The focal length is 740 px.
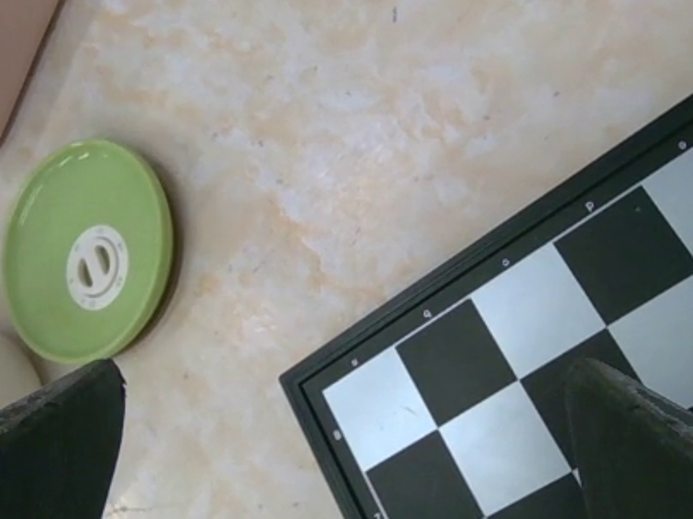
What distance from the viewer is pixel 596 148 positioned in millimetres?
280

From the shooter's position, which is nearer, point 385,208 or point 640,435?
point 640,435

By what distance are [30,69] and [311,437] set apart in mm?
287

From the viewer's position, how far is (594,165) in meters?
0.259

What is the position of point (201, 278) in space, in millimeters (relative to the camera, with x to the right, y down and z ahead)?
(-69, 9, 359)

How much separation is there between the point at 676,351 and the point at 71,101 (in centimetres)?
33.8

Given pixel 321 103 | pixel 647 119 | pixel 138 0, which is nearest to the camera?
pixel 647 119

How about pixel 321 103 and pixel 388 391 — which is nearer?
pixel 388 391

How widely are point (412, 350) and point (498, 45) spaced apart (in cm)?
12.9

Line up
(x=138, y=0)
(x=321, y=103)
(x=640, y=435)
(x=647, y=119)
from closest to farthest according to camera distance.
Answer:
1. (x=640, y=435)
2. (x=647, y=119)
3. (x=321, y=103)
4. (x=138, y=0)

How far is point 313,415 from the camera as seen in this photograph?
11.72 inches

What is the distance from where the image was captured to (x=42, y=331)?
38.7 cm

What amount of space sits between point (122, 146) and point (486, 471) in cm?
24.1

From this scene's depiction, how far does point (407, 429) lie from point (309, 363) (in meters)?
0.049

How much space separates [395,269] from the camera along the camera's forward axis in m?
0.312

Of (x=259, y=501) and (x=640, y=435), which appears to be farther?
(x=259, y=501)

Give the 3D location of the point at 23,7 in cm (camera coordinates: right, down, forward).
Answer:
(-17.9, -13.9, 41.5)

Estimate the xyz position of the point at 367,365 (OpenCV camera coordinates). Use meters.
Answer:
(0.009, 0.042, 0.290)

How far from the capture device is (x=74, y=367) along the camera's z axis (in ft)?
1.256

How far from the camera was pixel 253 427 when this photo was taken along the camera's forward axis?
13.20 inches

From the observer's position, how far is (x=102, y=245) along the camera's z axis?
37.8cm

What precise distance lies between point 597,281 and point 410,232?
3.36 inches

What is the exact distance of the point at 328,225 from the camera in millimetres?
330
